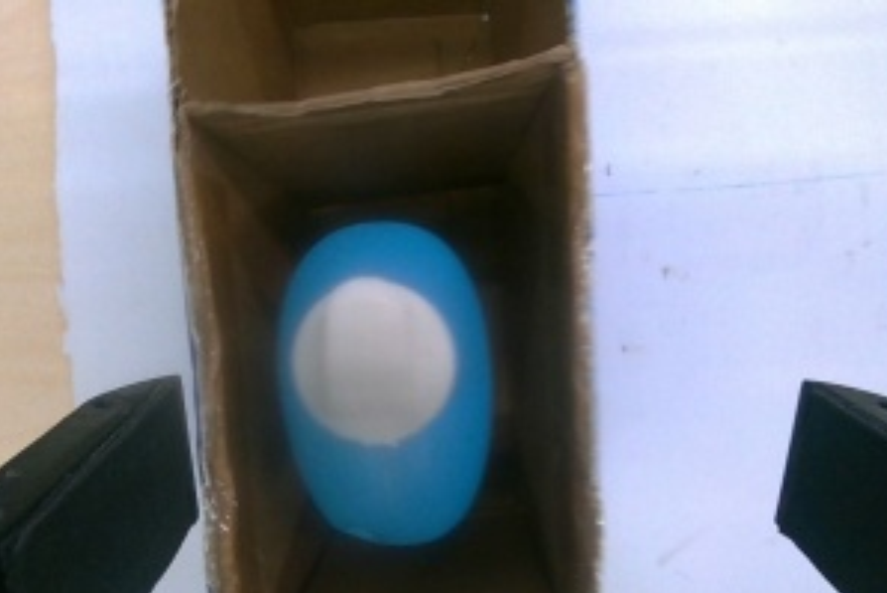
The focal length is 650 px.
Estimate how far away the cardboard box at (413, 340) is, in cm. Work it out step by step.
Actual size ≈ 9.6 cm
Edges: (198, 353), (587, 331)
Size in pixels = √((587 - 198)² + (353 - 331)²) = 390 px
Depth = focal length × actual size / size in pixels = 650 × 9.6 / 390 = 16.0 cm
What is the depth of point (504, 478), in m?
0.299
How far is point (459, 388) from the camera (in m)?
0.134
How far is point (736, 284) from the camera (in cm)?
31.3
